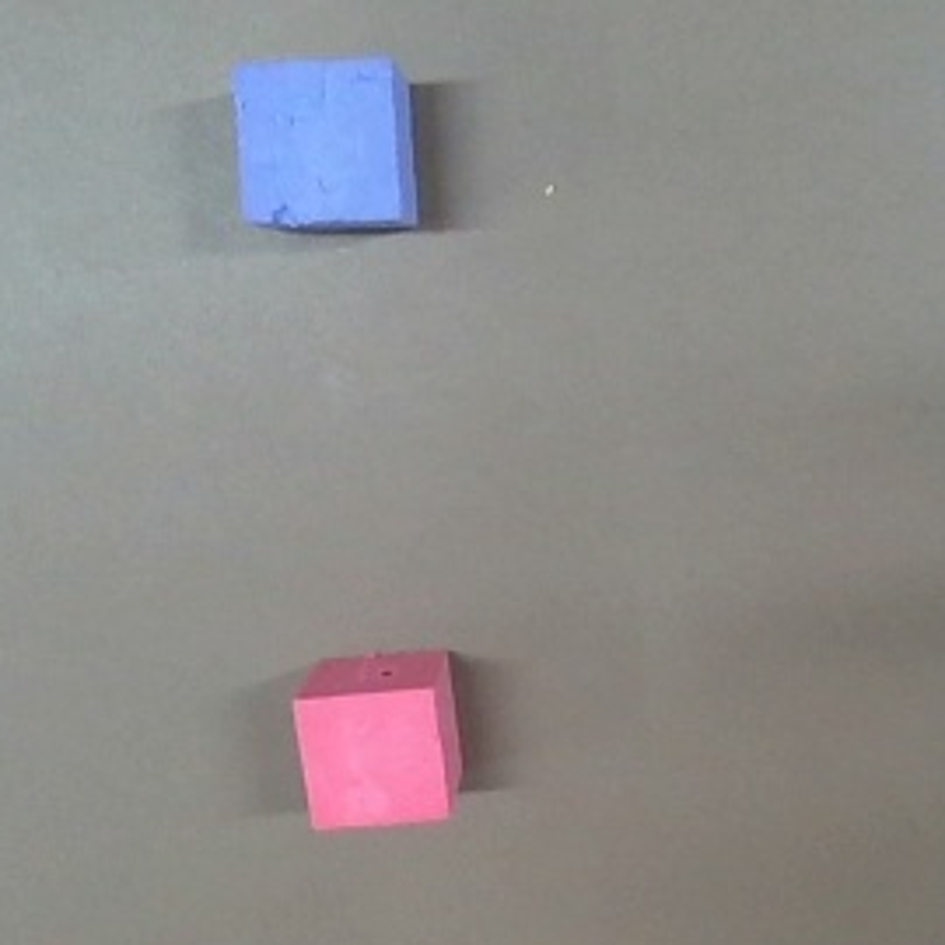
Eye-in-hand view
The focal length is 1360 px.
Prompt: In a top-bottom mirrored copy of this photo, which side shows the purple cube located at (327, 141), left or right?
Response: left

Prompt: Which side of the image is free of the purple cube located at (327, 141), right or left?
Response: right

